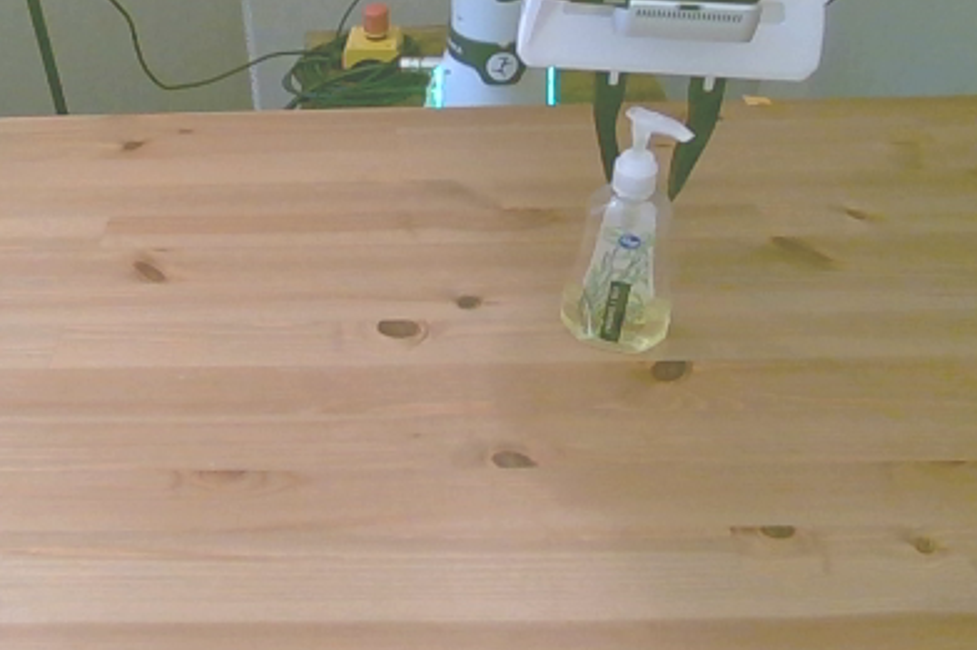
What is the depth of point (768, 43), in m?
0.643
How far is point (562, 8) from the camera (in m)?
0.654
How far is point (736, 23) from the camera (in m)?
0.641
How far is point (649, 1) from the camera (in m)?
0.645
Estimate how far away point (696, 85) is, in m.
0.671
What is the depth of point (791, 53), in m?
0.644
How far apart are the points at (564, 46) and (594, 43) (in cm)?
2.0
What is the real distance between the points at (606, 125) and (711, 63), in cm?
8.1
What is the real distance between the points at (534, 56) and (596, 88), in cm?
5.1
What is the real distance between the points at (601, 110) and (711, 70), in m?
0.076
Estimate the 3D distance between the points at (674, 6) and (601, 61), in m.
0.057
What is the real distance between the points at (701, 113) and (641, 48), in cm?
6.6
